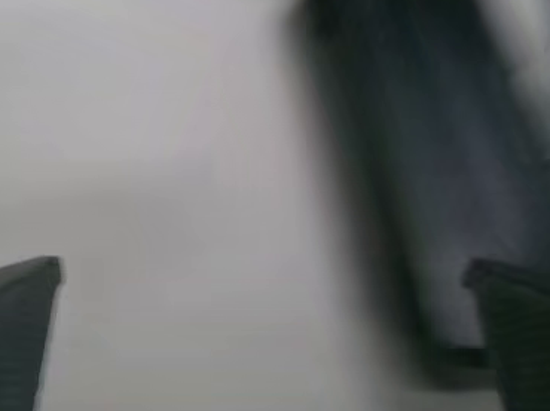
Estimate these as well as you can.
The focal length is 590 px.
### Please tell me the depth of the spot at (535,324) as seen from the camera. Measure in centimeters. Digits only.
8.4

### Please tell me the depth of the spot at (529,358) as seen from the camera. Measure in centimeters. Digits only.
8.6

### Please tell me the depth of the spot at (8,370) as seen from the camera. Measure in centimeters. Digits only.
7.1

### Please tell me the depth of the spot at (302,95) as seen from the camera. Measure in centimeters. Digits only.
26.2

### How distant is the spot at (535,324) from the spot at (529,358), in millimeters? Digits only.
5

